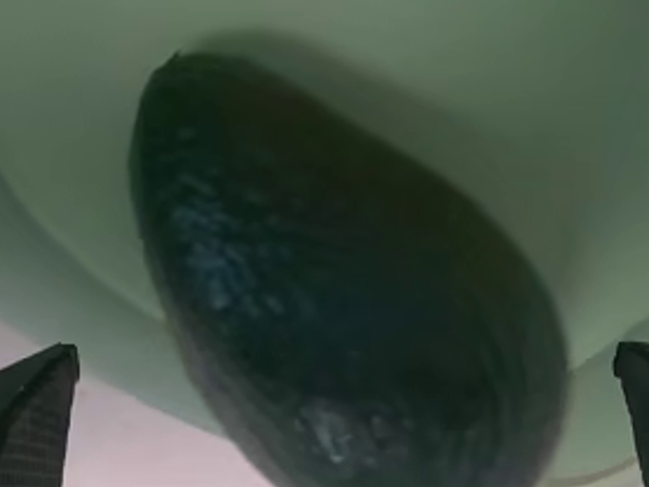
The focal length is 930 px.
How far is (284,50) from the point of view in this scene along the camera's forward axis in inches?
7.40

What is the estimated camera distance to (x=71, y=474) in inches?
7.88

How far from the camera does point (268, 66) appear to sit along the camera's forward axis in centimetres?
18.8

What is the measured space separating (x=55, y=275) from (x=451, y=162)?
0.086 meters

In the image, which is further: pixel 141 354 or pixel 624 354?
pixel 141 354

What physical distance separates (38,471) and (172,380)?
3.70 inches

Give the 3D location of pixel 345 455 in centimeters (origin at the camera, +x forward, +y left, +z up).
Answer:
(15.1, -0.3, -3.5)

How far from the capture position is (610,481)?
0.691ft

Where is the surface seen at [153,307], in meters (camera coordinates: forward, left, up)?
(0.195, 0.036, -0.014)

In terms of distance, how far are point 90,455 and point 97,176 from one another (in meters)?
0.062

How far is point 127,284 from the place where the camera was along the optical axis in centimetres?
19.3

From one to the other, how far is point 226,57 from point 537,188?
0.070 meters

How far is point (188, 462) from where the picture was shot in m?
0.202

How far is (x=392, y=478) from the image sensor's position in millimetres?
152

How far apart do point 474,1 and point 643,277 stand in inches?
2.74

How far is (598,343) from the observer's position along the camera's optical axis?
0.674 ft

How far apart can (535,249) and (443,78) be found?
0.041m

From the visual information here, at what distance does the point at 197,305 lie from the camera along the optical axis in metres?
0.159

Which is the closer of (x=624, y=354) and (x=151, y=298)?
(x=624, y=354)

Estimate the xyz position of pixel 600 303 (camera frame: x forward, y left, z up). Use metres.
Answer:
(0.204, -0.060, -0.013)
